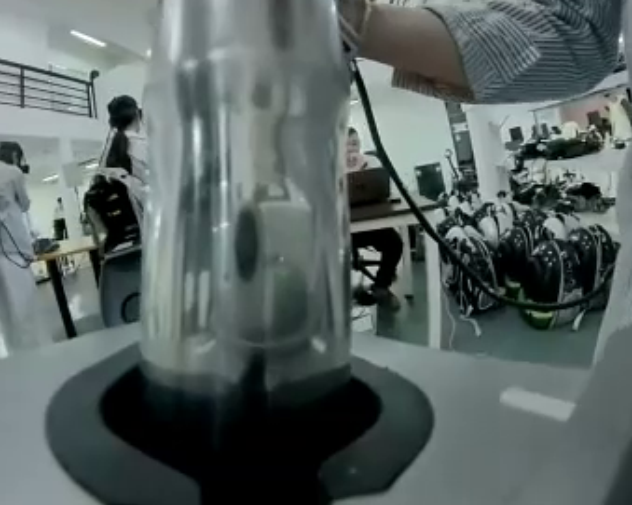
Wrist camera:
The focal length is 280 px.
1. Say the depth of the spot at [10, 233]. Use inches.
approximately 39.7 inches
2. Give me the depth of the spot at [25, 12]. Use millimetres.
approximately 1935 millimetres
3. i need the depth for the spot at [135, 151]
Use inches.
approximately 44.0 inches
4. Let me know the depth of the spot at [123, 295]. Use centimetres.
approximately 119.9 centimetres
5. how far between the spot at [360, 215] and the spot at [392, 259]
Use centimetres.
approximately 74.8 centimetres
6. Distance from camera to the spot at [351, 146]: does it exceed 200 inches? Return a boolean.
false
